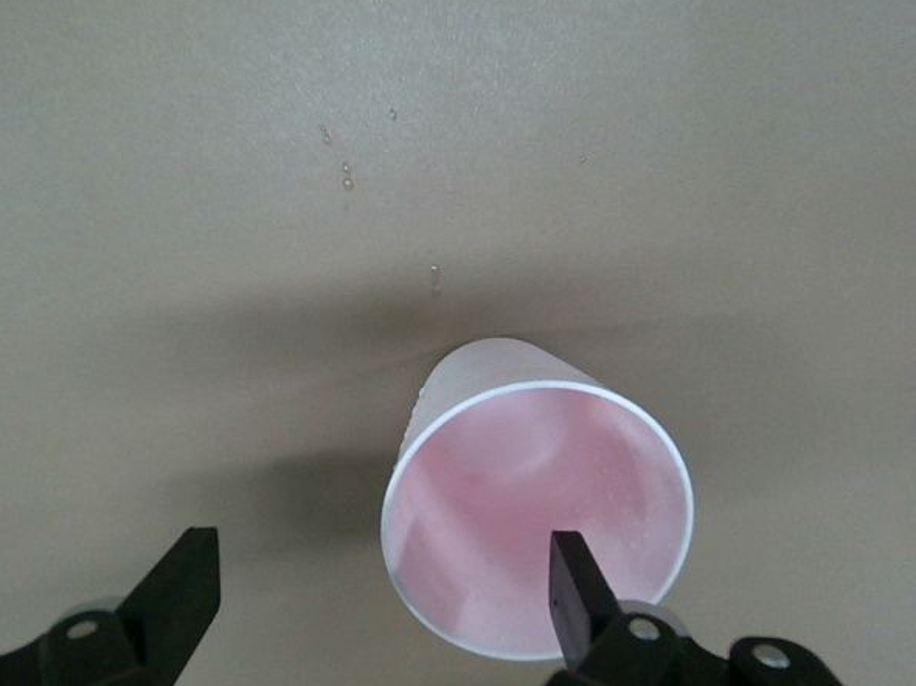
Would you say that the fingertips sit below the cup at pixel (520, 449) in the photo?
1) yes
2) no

1

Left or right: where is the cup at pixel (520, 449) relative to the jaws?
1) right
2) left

1

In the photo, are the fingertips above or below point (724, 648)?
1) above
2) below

1

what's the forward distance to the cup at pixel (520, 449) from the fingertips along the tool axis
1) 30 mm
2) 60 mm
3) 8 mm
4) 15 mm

2

